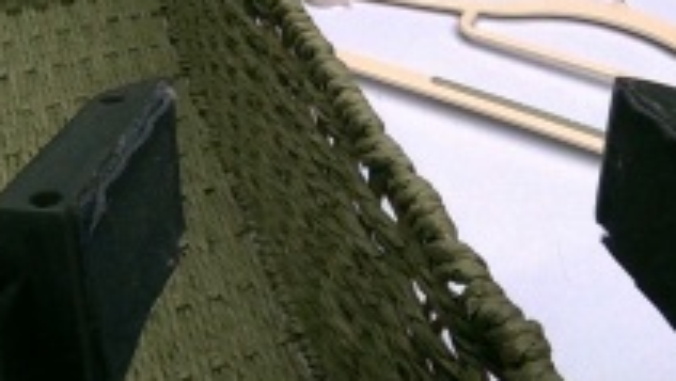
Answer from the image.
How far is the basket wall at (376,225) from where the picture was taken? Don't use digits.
Fifteen centimetres
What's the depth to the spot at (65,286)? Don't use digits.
Seven centimetres
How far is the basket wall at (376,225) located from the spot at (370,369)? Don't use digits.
Five centimetres
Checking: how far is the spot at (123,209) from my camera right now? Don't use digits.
Eight centimetres
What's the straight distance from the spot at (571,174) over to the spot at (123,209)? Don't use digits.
Twenty-five centimetres
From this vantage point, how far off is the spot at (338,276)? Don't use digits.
Eighteen centimetres
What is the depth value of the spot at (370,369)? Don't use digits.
Eighteen centimetres
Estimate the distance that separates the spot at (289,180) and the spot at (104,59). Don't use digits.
Seventeen centimetres
